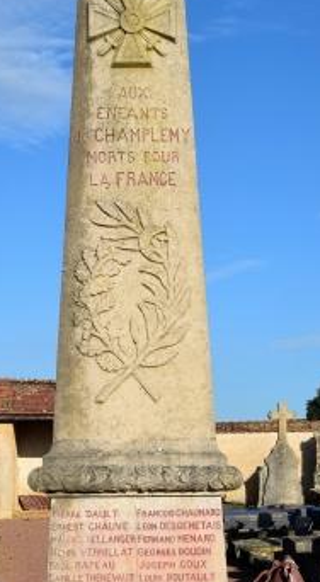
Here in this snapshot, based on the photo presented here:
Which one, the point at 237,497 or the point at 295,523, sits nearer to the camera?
the point at 295,523

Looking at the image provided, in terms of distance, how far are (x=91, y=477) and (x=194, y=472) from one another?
1.56 ft

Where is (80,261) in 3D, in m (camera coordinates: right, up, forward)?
(-0.38, 0.14, 5.40)

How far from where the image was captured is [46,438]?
31.3 metres

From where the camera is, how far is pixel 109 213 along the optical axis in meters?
5.40

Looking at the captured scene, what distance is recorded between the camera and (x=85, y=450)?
17.0 ft

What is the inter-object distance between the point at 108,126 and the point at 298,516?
51.3 feet

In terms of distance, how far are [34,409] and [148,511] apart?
25.4m

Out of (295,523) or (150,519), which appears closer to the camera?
(150,519)

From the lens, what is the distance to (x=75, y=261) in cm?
542

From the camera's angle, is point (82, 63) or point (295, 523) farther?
point (295, 523)

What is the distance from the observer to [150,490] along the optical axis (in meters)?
5.08

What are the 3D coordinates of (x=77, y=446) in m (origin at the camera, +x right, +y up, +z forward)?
(-0.38, -0.72, 5.20)

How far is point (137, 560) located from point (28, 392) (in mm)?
26674

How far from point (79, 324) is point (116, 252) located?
382mm

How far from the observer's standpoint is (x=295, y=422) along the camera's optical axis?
3300 cm

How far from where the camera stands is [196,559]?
16.7 feet

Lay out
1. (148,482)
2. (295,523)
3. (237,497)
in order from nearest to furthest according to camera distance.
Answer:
(148,482) → (295,523) → (237,497)

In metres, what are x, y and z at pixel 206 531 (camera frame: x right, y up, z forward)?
(0.22, -1.11, 5.13)

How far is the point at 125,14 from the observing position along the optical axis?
5.57m

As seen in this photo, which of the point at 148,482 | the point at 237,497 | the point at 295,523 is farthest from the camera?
the point at 237,497

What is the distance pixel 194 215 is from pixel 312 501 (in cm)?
2540

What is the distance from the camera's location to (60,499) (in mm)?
5115
